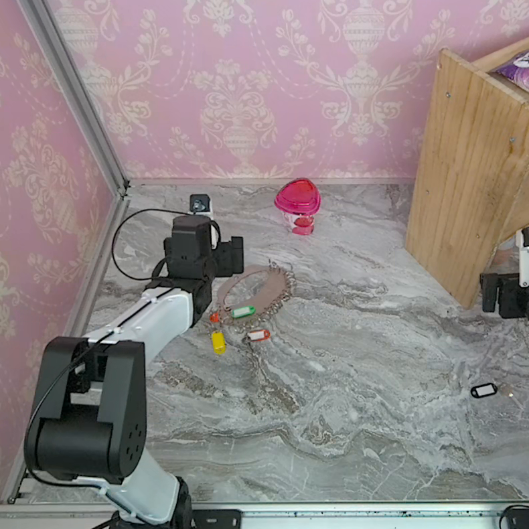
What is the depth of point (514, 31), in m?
0.968
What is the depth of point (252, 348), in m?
0.953
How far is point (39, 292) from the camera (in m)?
0.948
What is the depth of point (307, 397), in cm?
88.9
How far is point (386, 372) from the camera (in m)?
0.919
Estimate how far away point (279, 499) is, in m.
0.783
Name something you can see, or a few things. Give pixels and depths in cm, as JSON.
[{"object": "wooden shelf", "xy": [492, 166], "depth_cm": 75.4}]
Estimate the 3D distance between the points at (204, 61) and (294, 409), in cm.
70.6
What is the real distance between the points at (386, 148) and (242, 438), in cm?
71.0
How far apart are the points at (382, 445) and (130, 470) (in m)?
0.466
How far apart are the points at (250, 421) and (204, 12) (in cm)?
75.7
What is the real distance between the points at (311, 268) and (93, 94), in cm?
60.7
